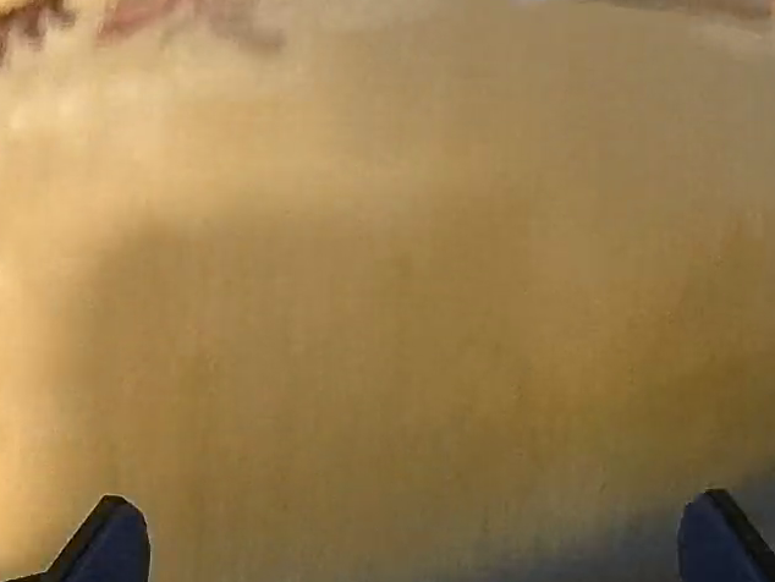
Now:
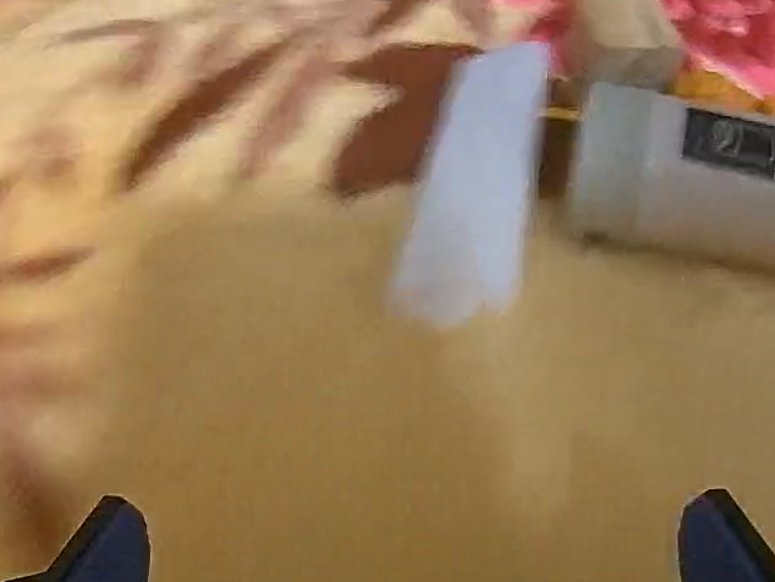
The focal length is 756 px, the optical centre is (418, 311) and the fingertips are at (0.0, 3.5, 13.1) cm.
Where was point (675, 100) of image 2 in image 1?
out of view
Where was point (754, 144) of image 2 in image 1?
out of view
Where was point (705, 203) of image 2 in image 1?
out of view
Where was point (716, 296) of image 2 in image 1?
[707, 21]
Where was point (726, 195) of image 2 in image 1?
out of view
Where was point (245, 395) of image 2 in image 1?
[394, 17]
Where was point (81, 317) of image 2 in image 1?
out of view
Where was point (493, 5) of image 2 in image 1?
out of view
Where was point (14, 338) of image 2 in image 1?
out of view
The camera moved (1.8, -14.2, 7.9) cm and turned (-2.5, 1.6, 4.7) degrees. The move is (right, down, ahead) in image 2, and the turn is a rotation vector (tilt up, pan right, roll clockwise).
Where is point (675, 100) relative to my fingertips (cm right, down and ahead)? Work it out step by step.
Match in image 1: out of view, so can't triangulate
Estimated depth ≈ 20.6 cm
Right of the camera ≈ 7.5 cm
Down from the camera ≈ -6.2 cm
From the fingertips = (right, down, depth) − fingertips = (7.5, -6.2, 20.6) − (0.0, 3.5, 13.1) = (7.5, -9.7, 7.5) cm
Between the fingers? no
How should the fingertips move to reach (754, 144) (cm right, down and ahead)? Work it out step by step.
Match in image 1: out of view, so can't triangulate
Estimated depth ≈ 19.5 cm
Right of the camera ≈ 9.5 cm
Down from the camera ≈ -4.7 cm
From the fingertips = (right, down, depth) − fingertips = (9.5, -4.7, 19.5) − (0.0, 3.5, 13.1) = (9.5, -8.2, 6.4) cm
Between the fingers? no
